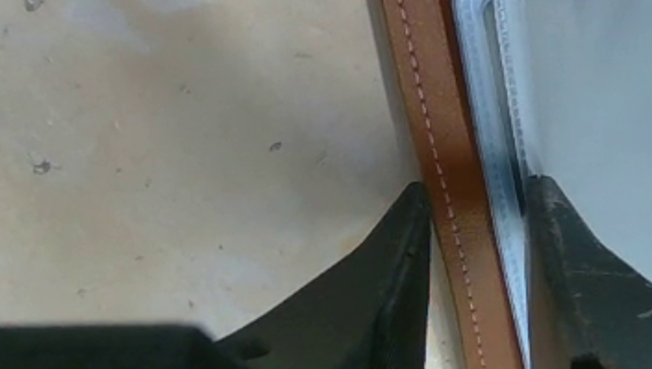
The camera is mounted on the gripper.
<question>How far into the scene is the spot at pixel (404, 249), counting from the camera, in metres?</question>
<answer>Roughly 0.115 metres from the viewpoint.</answer>
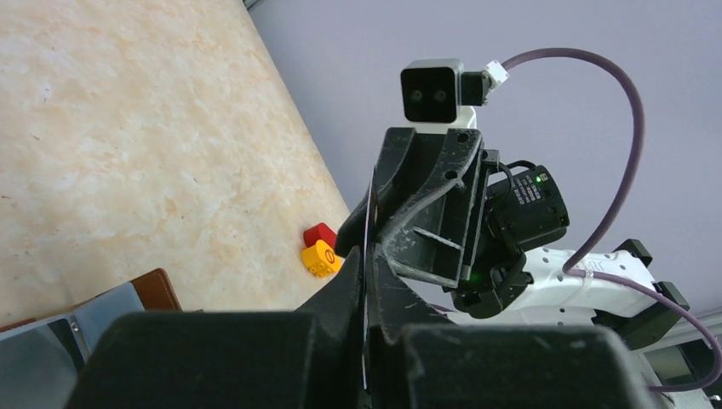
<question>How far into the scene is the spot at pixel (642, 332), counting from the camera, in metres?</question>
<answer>Roughly 0.424 metres from the viewpoint.</answer>
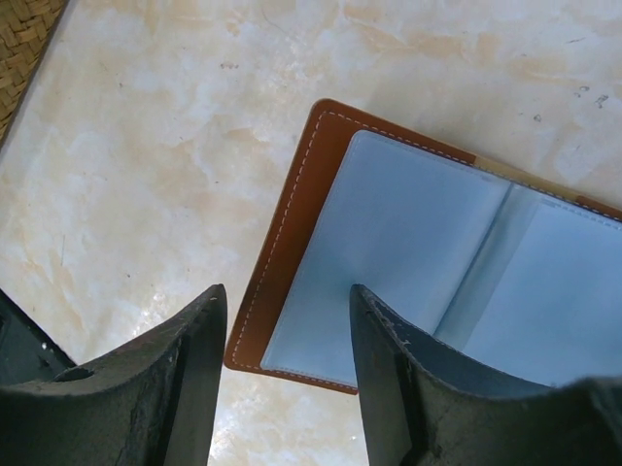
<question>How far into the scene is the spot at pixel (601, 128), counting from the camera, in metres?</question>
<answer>Roughly 0.144 metres from the viewpoint.</answer>
